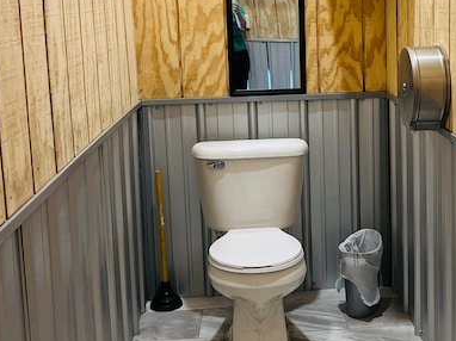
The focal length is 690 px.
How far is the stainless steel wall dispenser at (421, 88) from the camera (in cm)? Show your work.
Endpoints: (424, 47), (424, 130)
True size ≈ 26.9 cm
Size in pixels = 130 - 47 = 83 px
Distance from the camera = focal length * true size / size in pixels = 690 * 26.9 / 83 = 223.6 cm
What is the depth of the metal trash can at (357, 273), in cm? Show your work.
Endpoints: (362, 228), (357, 318)
True size ≈ 38.2 cm
Size in pixels = sqrt((362 - 357)^2 + (318 - 228)^2) = 90 px
Distance from the camera = focal length * true size / size in pixels = 690 * 38.2 / 90 = 292.9 cm
